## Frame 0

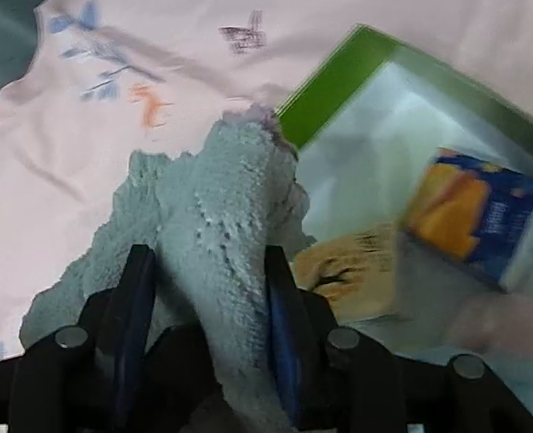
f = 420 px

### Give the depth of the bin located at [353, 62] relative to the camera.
around 0.25 metres

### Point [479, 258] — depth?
around 0.17 metres

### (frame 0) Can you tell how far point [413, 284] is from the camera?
around 0.21 metres

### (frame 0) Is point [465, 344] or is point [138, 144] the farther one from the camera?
point [138, 144]

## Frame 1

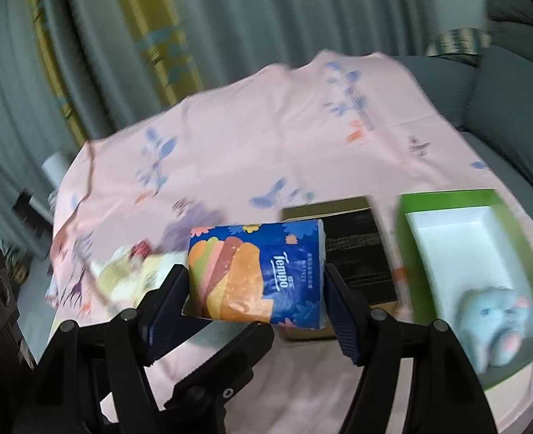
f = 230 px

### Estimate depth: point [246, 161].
around 0.58 metres

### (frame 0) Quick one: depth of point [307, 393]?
around 0.07 metres

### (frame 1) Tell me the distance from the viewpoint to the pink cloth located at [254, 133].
around 0.57 metres

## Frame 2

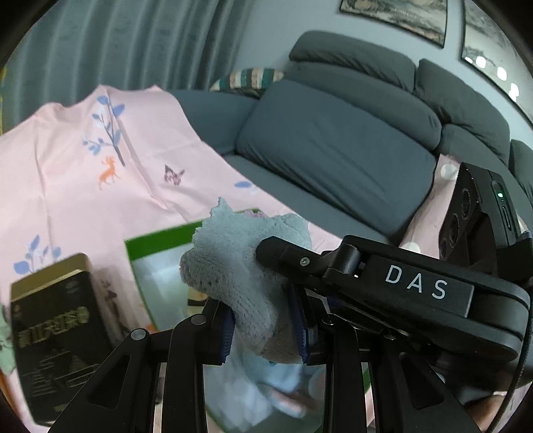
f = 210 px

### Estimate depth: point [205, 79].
around 0.92 metres

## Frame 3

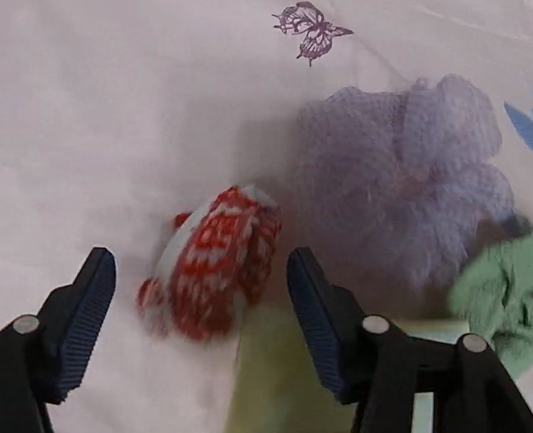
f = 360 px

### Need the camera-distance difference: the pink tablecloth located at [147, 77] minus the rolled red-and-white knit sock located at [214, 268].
around 0.08 metres

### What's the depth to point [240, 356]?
around 0.11 metres

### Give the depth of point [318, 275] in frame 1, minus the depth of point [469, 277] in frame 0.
-0.09 metres

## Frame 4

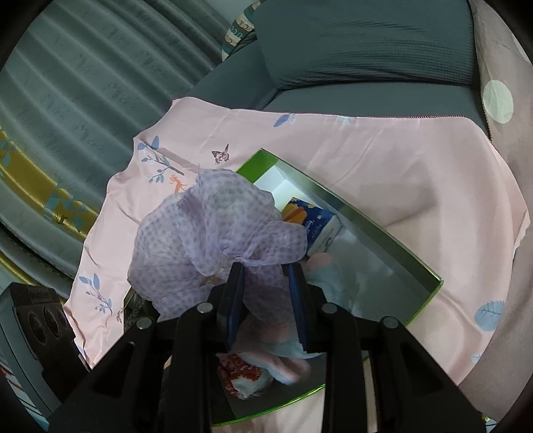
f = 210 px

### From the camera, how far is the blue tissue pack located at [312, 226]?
around 0.21 metres

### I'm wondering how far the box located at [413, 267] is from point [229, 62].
around 0.86 metres

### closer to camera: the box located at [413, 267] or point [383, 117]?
the box located at [413, 267]

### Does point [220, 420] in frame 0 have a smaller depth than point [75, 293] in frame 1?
yes

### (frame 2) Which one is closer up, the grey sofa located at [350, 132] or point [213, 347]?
point [213, 347]

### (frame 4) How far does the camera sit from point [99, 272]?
around 0.54 metres

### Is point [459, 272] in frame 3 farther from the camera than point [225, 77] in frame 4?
no

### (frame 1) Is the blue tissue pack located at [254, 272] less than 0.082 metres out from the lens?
no

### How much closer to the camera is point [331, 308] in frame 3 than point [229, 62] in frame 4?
0.54 metres

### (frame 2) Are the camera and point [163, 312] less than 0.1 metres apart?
no

